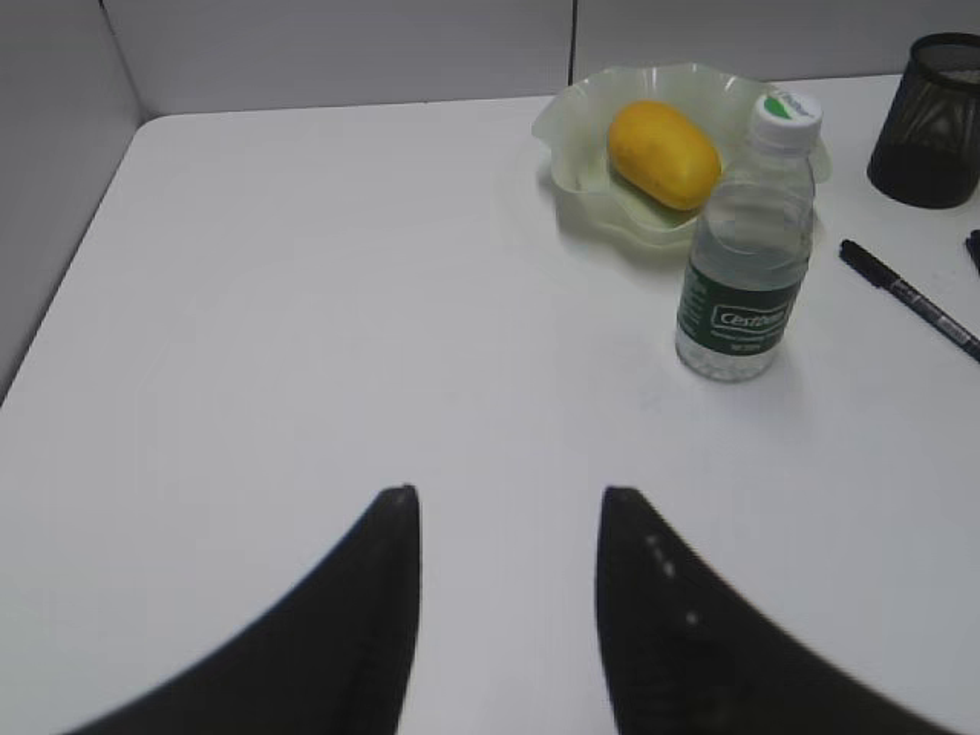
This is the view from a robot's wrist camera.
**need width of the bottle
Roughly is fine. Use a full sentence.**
From the image, the width of the bottle is estimated at 57 millimeters.

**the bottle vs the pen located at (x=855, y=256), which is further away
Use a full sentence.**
Of the bottle and the pen located at (x=855, y=256), the one farther from the camera is the pen.

